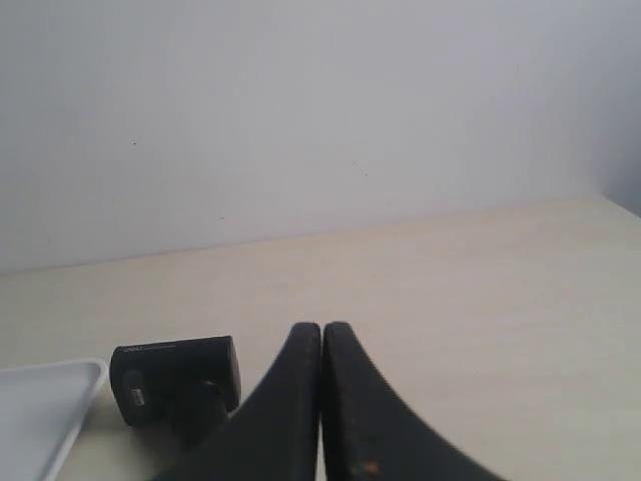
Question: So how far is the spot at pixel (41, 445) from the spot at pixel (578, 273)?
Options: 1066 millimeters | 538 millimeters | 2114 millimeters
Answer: 538 millimeters

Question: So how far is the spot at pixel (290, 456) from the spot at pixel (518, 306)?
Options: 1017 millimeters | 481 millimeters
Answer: 481 millimeters

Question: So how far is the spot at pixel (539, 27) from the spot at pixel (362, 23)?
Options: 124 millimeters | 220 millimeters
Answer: 220 millimeters

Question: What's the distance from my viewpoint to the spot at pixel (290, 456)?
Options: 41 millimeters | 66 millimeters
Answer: 66 millimeters

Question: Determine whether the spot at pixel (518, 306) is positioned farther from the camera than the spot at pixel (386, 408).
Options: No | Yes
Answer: Yes

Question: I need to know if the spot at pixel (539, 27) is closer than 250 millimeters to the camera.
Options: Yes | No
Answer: No

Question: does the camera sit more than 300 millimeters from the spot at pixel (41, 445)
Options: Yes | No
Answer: Yes

